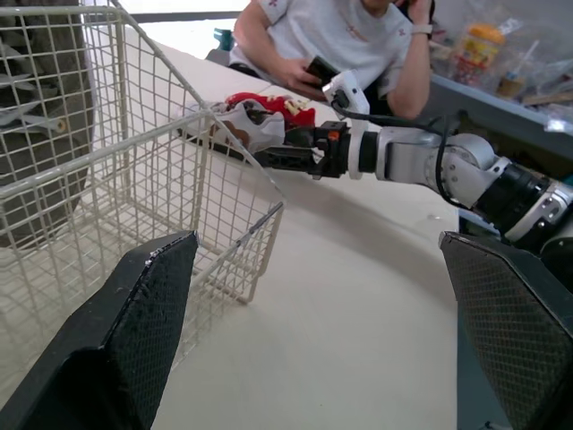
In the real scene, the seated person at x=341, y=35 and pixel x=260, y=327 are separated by 0.92 meters, point to point.
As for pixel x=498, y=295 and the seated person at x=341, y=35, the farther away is the seated person at x=341, y=35.
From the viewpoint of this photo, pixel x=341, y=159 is 0.40 meters away.
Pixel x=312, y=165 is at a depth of 0.40 meters.
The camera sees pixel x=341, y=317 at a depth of 0.31 meters.
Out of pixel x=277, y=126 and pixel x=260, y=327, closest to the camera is pixel x=260, y=327.
